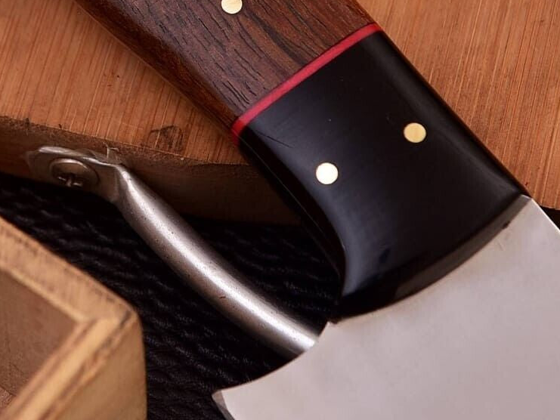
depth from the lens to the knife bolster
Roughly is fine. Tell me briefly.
Roughly 24 centimetres.
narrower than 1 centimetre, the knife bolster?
Nope.
